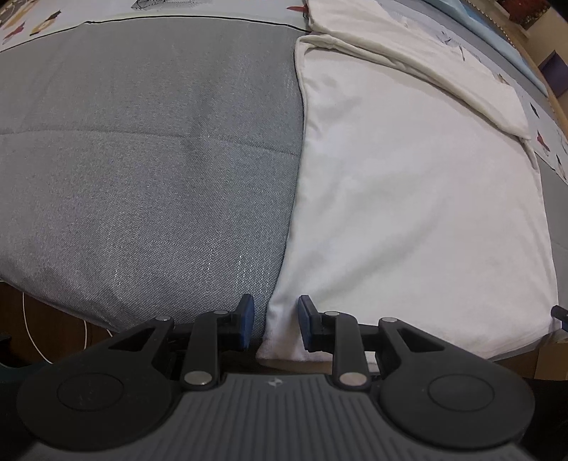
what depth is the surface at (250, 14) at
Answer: I'd say 9.8 inches.
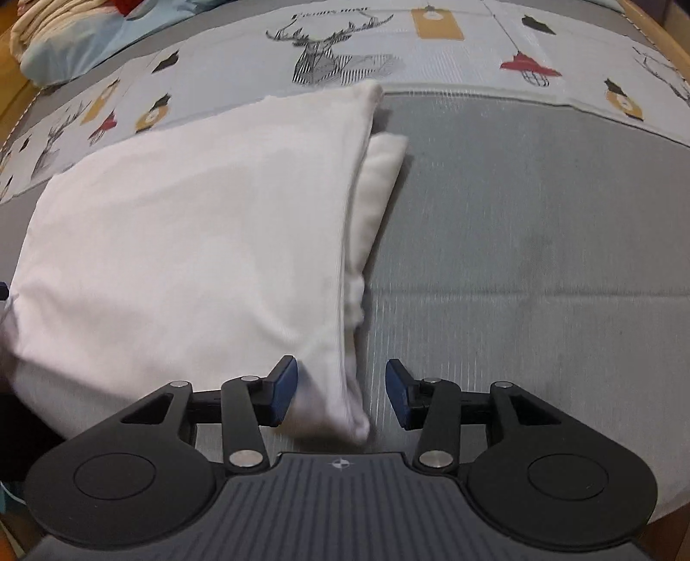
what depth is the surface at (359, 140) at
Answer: I'd say 8.6 inches.
